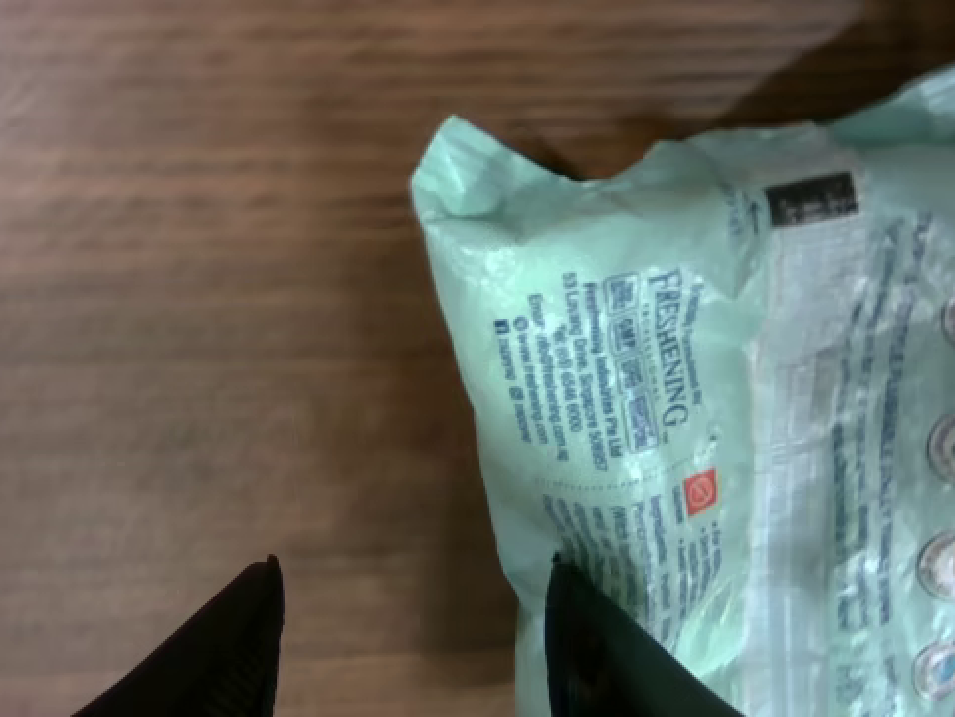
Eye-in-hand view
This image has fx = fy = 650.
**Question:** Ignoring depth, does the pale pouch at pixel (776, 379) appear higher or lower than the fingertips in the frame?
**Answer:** higher

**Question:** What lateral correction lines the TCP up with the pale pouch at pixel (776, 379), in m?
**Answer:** right by 0.049 metres

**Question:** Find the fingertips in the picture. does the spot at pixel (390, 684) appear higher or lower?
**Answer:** lower

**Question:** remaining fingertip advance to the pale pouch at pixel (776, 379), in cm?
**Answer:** 0.6 centimetres

